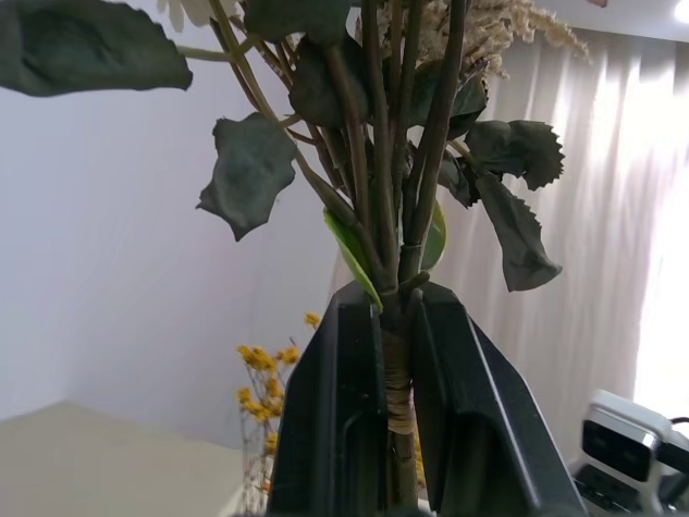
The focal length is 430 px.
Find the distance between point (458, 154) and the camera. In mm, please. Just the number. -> 114
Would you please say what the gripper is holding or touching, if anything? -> It is holding a bundle of stems with green leaves, gripped near where they are bound together.
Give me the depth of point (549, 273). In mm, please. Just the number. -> 105
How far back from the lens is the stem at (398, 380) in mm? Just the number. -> 91
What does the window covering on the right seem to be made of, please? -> Thin, light-coloured fabric.
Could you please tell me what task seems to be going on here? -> The robot or hand-held gripper seems to be picking up or arranging a bunch of flowers.
